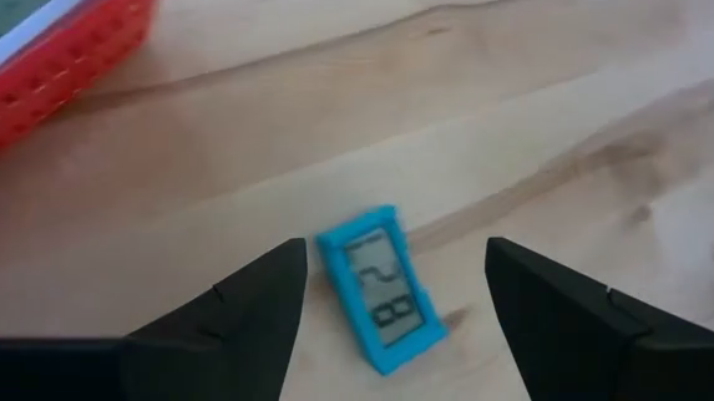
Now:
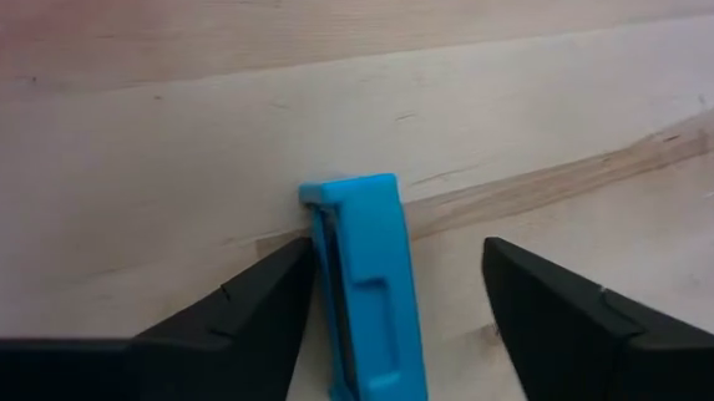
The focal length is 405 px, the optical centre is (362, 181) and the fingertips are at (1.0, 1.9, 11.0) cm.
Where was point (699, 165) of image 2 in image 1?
[576, 184]
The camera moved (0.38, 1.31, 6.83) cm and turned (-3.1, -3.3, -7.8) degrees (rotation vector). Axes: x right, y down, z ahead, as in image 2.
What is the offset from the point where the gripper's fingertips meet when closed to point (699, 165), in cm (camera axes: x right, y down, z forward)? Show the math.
In image 1: (576, 184)
Lens distortion: small
Without the rotation = (576, 184) rotated by (3.1, 3.3, 7.8) degrees = (606, 193)
Parallax in x = 606 − 699 = -93 px
Pixels from centre = 606 − 362 = 244 px
Depth = (focal length × move right − pixels from centre × move ahead) / parallax = (405 × 0.38 − 244 × 6.83) / (-93) = (153.9 − 1666.52) / (-93) = -1512.62 / (-93) = 16.3 cm
Right of the camera ≈ 13.8 cm
Down from the camera ≈ -0.7 cm
From the fingertips = (right, down, depth) − fingertips = (13.8, -0.7, 16.3) − (1.0, 1.9, 11.0) = (12.8, -2.6, 5.3) cm
Between the fingers? no
